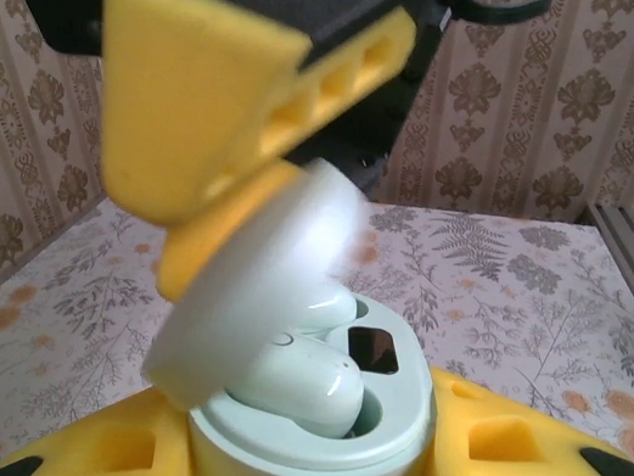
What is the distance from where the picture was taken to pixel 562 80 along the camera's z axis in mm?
621

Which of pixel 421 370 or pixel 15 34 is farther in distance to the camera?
pixel 15 34

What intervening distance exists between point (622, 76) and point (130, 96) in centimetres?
70.0

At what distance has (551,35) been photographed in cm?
59.6

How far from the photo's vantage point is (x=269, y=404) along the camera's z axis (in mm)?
66

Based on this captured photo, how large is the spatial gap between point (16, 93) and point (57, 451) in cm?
64.2

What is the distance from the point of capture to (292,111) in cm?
8.4

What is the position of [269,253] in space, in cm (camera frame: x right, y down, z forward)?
(-0.6, 0.2, 6.4)

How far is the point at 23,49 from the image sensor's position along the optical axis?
568mm

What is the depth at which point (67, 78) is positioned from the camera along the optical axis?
2.129 ft

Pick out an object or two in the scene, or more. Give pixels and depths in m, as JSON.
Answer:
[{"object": "mint green charging case", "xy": [320, 463], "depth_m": 0.059}, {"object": "lid", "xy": [259, 292], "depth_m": 0.063}, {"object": "pale green earbud", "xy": [302, 384], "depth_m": 0.066}]

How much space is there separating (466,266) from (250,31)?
547mm

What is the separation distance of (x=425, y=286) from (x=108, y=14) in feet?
1.662

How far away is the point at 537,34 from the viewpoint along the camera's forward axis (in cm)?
59.9

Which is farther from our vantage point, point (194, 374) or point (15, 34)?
point (15, 34)

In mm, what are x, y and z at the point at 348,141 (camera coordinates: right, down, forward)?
(10, -32, 157)

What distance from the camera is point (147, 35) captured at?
0.069 m

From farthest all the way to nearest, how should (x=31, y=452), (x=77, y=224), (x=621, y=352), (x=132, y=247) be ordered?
1. (x=77, y=224)
2. (x=132, y=247)
3. (x=621, y=352)
4. (x=31, y=452)
